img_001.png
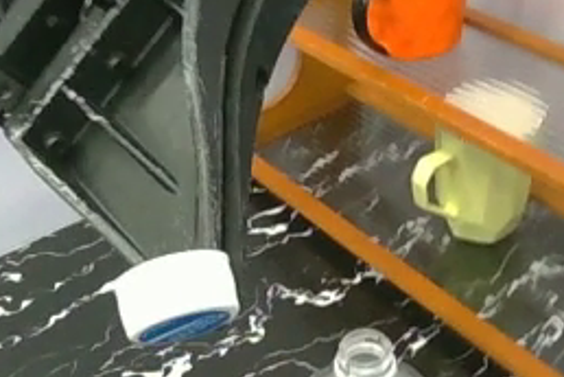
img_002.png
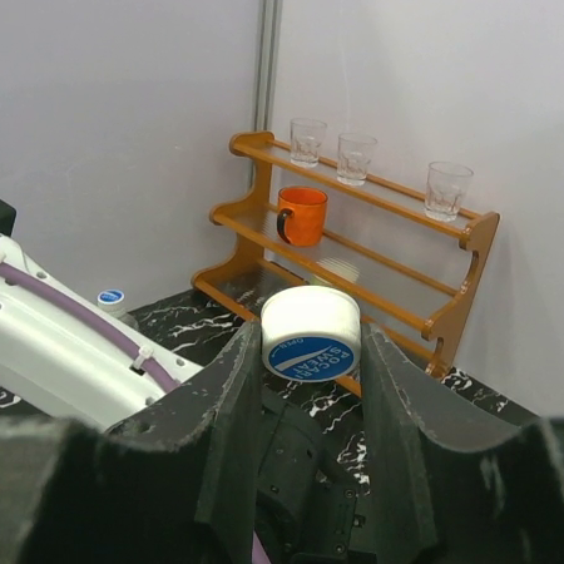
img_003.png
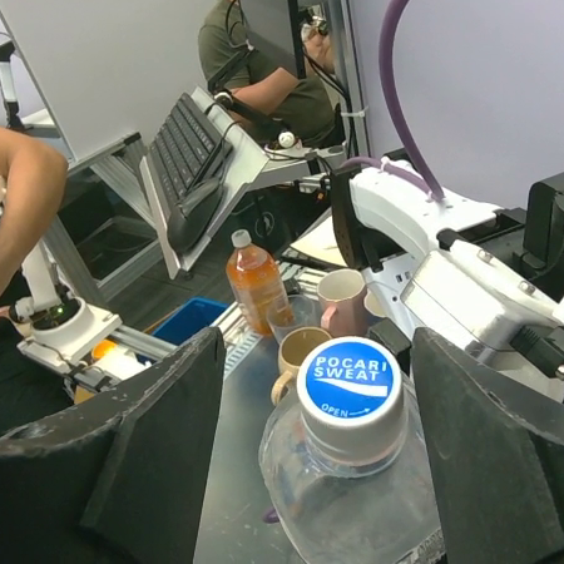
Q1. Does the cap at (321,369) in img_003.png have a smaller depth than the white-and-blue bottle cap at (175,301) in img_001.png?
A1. yes

